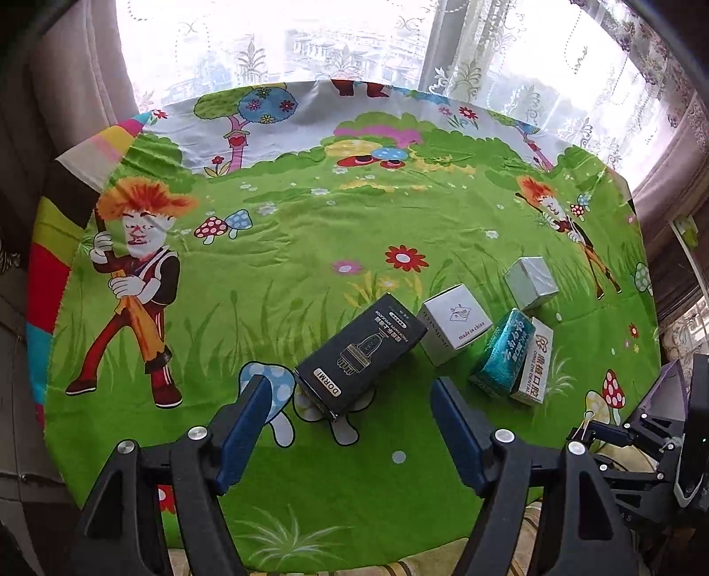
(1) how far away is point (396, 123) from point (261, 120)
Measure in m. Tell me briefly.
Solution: approx 0.227 m
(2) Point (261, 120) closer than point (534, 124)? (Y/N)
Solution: Y
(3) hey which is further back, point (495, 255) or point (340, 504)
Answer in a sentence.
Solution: Point (495, 255) is further away.
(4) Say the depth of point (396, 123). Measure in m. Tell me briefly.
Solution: 0.389 m, roughly.
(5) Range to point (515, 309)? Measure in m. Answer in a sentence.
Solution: That's 0.204 m.
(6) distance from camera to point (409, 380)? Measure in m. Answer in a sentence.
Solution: The camera is 0.197 m from point (409, 380).
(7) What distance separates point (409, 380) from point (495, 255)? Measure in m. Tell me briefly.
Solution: Somewhere around 0.178 m.
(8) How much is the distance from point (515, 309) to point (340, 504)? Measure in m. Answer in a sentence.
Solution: It comes to 0.205 m.
